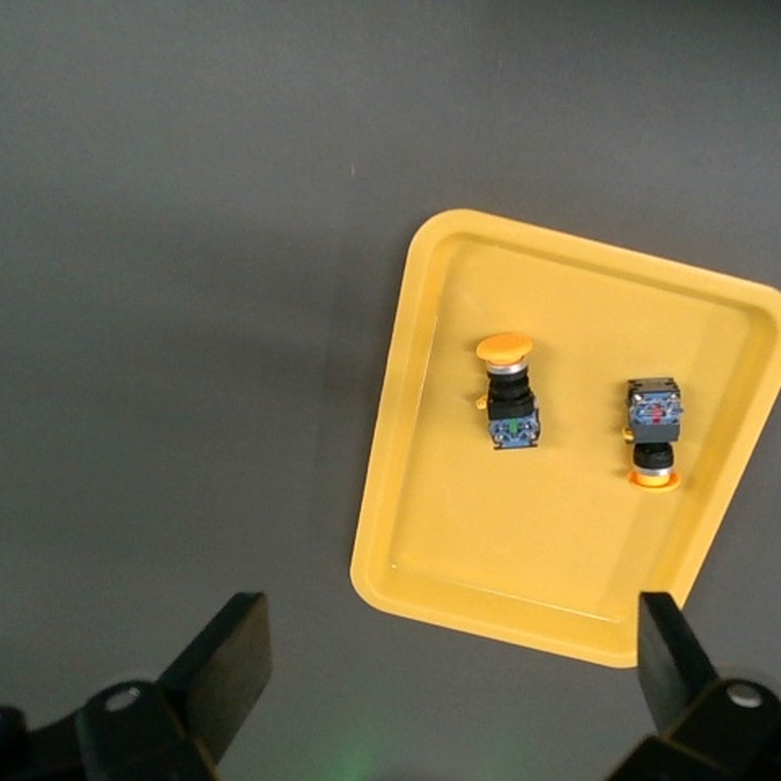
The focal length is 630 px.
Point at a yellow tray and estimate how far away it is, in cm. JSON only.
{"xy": [531, 545], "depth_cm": 51.9}
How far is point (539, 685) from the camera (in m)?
0.574
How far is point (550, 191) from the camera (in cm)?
41.9
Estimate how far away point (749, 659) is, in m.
0.544
